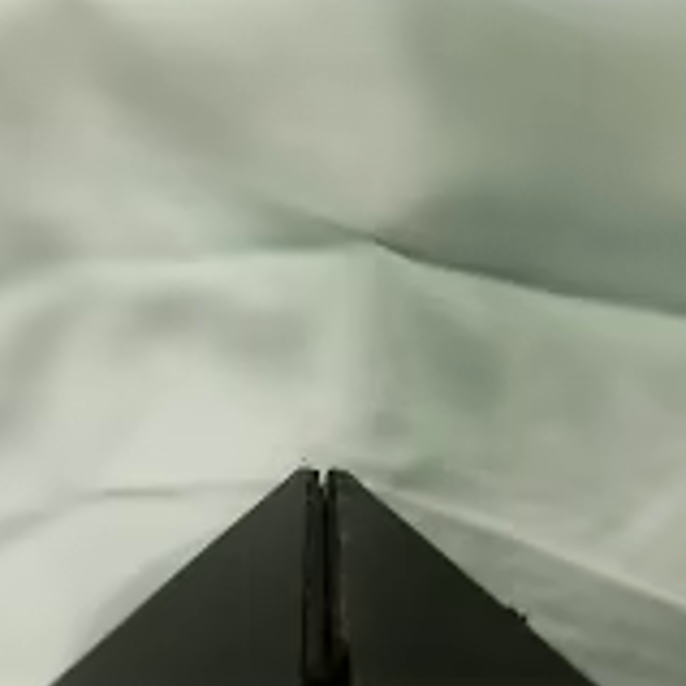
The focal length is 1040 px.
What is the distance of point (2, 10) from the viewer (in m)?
0.17

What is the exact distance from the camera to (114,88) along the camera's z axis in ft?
0.63

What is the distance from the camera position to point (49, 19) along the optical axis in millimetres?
180

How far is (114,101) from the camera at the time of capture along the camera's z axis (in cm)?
19.3

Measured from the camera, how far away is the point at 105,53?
0.19 meters

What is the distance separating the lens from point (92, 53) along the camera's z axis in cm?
18.7

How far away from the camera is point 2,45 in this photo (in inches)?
6.98
